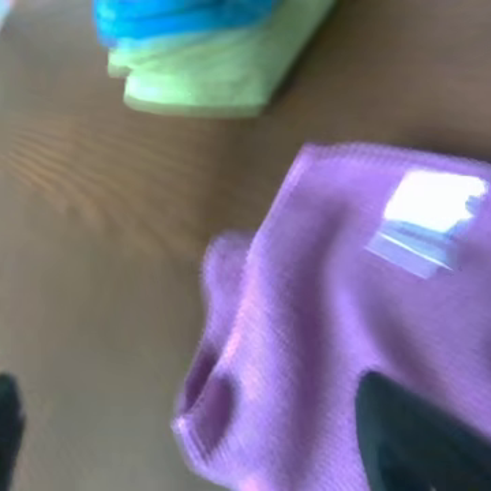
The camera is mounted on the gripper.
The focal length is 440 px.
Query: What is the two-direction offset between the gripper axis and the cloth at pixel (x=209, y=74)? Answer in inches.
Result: 0.6 to the right and 2.1 up
